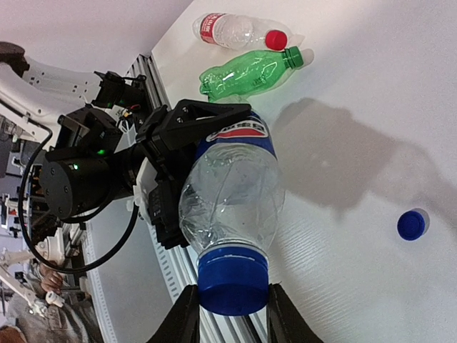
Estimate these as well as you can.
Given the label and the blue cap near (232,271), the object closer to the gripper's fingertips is the blue cap.
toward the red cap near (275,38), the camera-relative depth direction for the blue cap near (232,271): farther
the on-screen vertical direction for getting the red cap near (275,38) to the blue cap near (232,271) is down
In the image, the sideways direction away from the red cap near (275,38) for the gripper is left.
